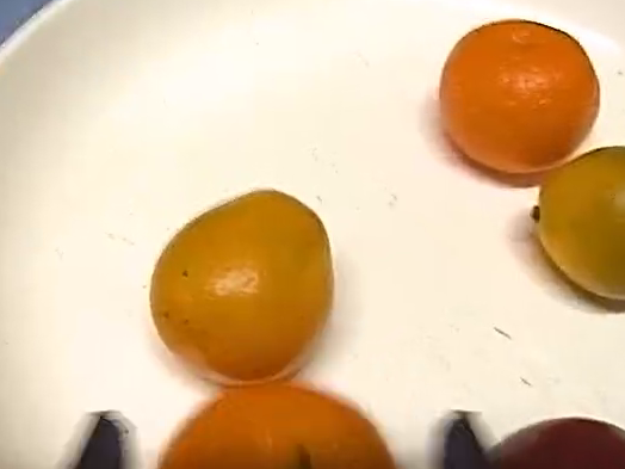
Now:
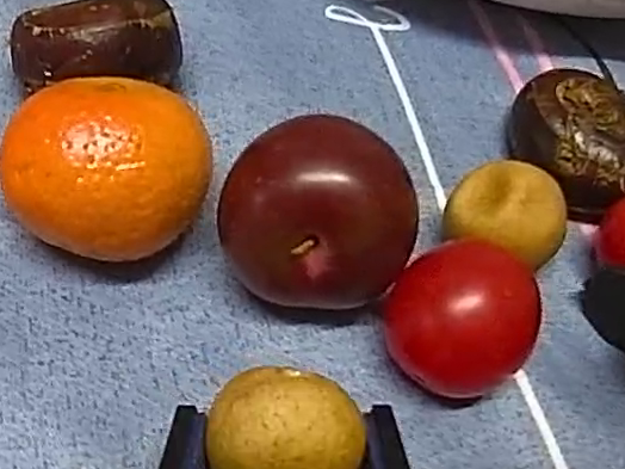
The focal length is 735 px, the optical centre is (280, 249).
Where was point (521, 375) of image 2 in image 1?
out of view
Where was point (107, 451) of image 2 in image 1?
out of view
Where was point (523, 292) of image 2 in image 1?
out of view
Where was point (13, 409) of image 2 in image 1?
out of view
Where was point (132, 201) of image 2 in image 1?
out of view
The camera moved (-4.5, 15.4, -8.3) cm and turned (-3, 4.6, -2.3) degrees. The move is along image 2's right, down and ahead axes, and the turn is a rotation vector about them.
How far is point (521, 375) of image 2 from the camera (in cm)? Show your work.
Same point in image 1: out of view, so can't triangulate
Depth by eye ~ 14.8 cm
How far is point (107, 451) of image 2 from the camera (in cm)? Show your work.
Same point in image 1: out of view, so can't triangulate
Depth by eye ~ 12.8 cm
